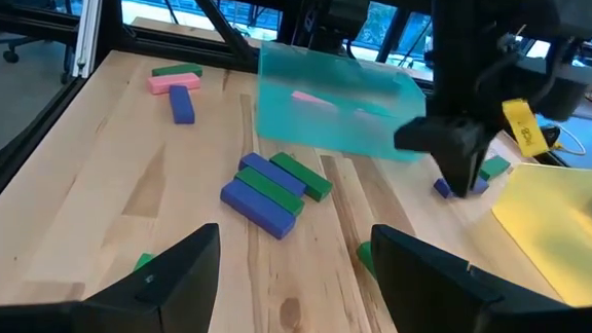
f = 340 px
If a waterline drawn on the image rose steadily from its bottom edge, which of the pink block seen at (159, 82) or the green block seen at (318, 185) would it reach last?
The pink block.
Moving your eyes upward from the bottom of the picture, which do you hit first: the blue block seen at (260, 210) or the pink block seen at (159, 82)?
The blue block.
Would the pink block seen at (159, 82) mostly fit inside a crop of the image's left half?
Yes.
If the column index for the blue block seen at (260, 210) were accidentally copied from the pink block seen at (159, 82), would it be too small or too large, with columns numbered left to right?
Too small.
